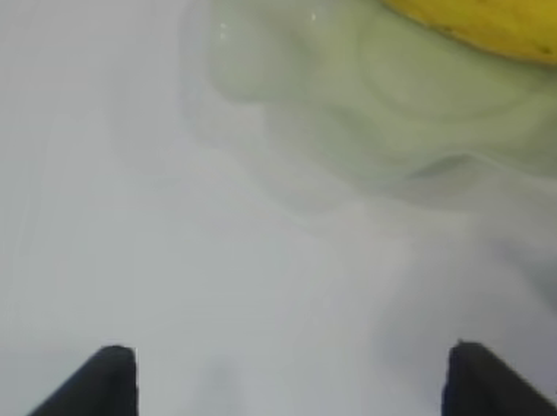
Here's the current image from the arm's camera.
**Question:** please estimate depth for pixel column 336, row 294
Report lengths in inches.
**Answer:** Looks like 11.6 inches.

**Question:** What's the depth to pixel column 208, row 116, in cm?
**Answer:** Close to 35.9 centimetres.

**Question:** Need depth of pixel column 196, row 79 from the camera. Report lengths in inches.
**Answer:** That's 14.7 inches.

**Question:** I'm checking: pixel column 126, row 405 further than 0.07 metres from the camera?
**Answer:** Yes.

